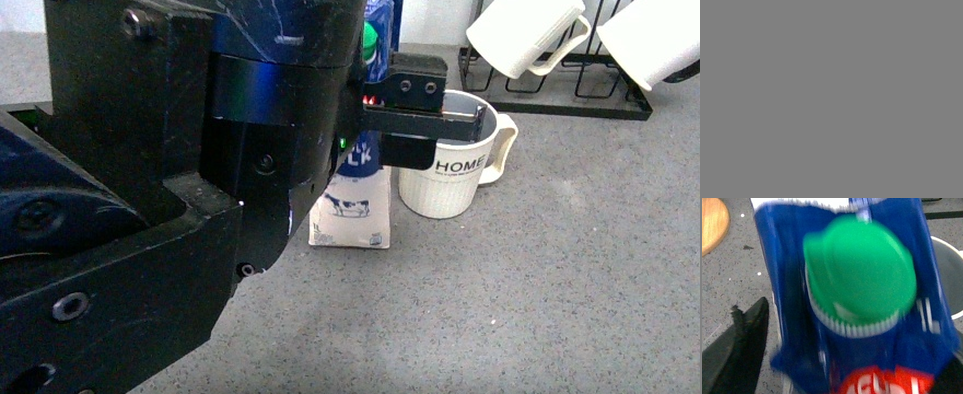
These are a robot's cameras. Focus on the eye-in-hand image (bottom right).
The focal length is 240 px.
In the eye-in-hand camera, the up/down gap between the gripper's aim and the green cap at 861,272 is 33 mm up.
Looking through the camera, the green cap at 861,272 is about 64 mm away.
